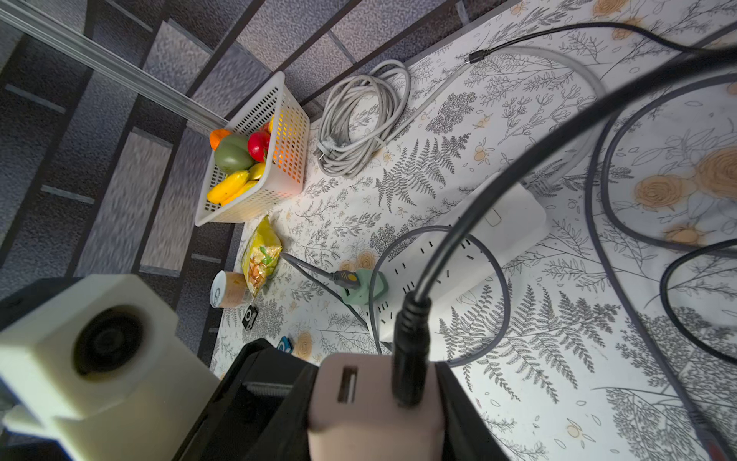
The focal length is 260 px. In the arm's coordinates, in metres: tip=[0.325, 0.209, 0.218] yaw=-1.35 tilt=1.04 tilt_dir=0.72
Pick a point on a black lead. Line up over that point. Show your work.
Black lead: pixel (411, 350)
Spot straight below the gripper: (373, 379)
Error right in the image ~ 0.028 m
Error up in the image ~ 0.009 m
Image right, in the arm's axes = (cos(yaw), sin(yaw)) = (cos(-1.35), sin(-1.35)) = (0.219, -0.976)
Image up, in the arm's axes = (-sin(yaw), cos(yaw)) = (0.976, 0.219)
Move = error right * image right + error up * image up = 0.028 * (0.219, -0.976) + 0.009 * (0.976, 0.219) = (0.015, -0.025) m
Goal = tip + move = (0.325, 0.209) + (0.015, -0.025) = (0.340, 0.184) m
Length of the move = sqrt(0.015**2 + (-0.025)**2) = 0.029 m
Lined up to begin with (within 0.02 m)? 0.029 >= 0.02, so no
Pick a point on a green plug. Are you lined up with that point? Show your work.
Green plug: pixel (364, 279)
Spot straight below the gripper: (373, 379)
Error right in the image ~ -0.123 m
Error up in the image ~ 0.077 m
Image right, in the arm's axes = (cos(yaw), sin(yaw)) = (cos(-1.35), sin(-1.35)) = (0.219, -0.976)
Image up, in the arm's axes = (-sin(yaw), cos(yaw)) = (0.976, 0.219)
Move = error right * image right + error up * image up = -0.123 * (0.219, -0.976) + 0.077 * (0.976, 0.219) = (0.048, 0.137) m
Goal = tip + move = (0.325, 0.209) + (0.048, 0.137) = (0.373, 0.346) m
Length of the move = sqrt(0.048**2 + 0.137**2) = 0.145 m
Lined up (within 0.02 m)? 0.145 >= 0.02, so no
